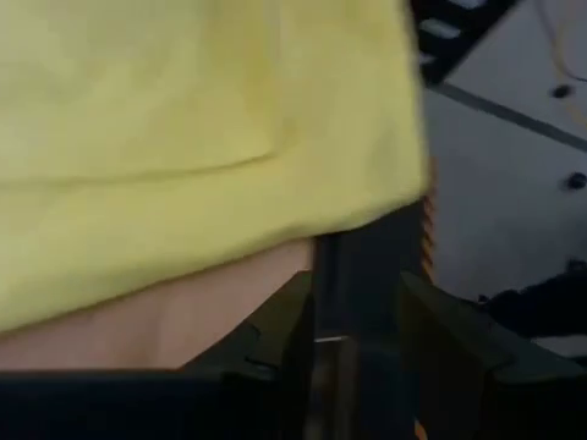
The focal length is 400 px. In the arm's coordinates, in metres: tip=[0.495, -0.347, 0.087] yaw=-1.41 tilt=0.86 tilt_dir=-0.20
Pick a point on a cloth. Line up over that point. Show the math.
Cloth: pixel (163, 146)
Spot straight below the gripper: (286, 335)
Error right in the picture ≈ -0.063 m
Error up in the picture ≈ 0.080 m
Picture right, in the arm's axes = (cos(yaw), sin(yaw)) = (cos(-1.41), sin(-1.41)) = (0.160, -0.987)
Picture up, in the arm's axes = (-sin(yaw), cos(yaw)) = (0.987, 0.160)
Move = error right × picture right + error up × picture up = -0.063 × (0.160, -0.987) + 0.080 × (0.987, 0.160) = (0.069, 0.075) m
New position = tip + move = (0.495, -0.347) + (0.069, 0.075) = (0.564, -0.272) m
Length of the move = √(0.069² + 0.075²) = 0.102 m
Already lined up (within 0.02 m)? 0.102 ≥ 0.02, so no
